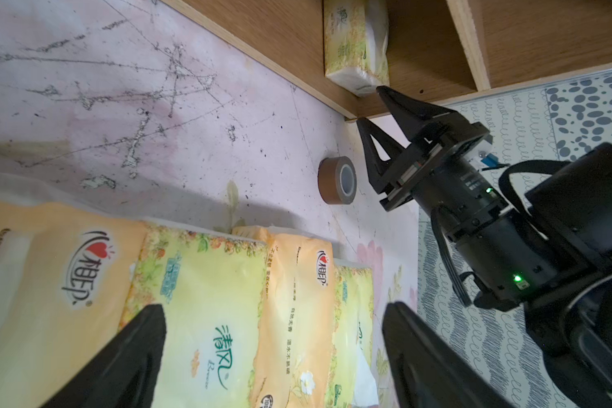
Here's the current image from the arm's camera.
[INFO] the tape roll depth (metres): 0.33
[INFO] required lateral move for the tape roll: right
